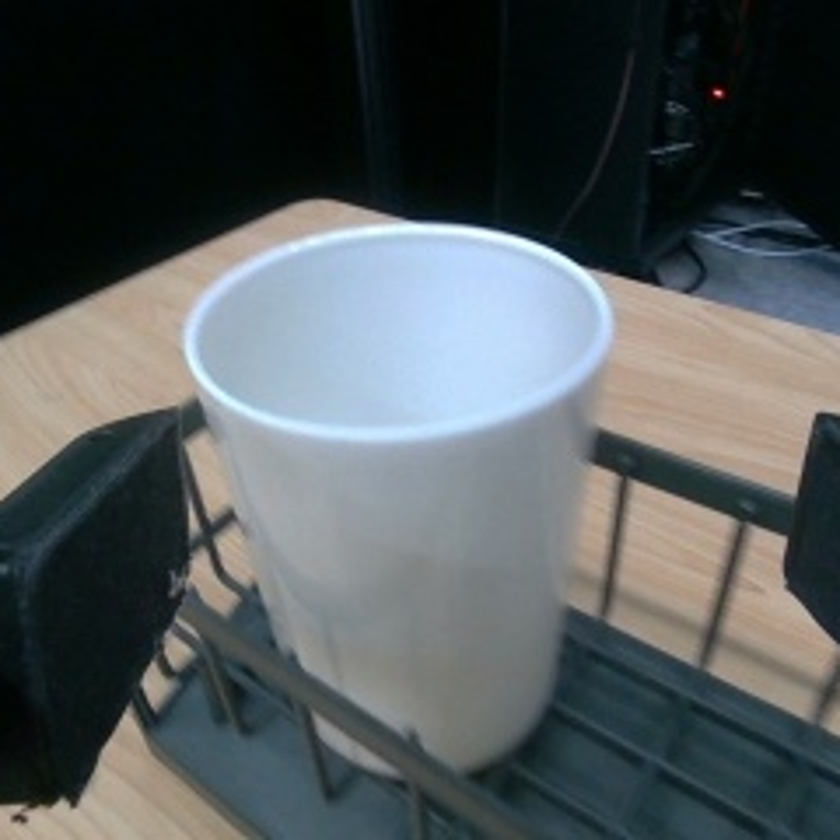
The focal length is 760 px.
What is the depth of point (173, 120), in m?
1.141
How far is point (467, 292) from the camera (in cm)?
16.2
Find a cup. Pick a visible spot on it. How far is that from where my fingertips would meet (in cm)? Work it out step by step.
Where the fingertips would meet: pixel (471, 464), depth: about 11.2 cm
Cup: pixel (400, 341), depth: about 17.0 cm
Ahead = object depth - fingertip depth = 17.0 - 11.2 = 5.8 cm
Right of the fingertips: about -1.1 cm
Down from the fingertips: about -2.4 cm
Distance = sqrt(ahead^2 + right^2 + down^2) = sqrt(5.8^2 + (-1.1)^2 + (-2.4)^2) = 6.4 cm
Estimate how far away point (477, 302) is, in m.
0.162
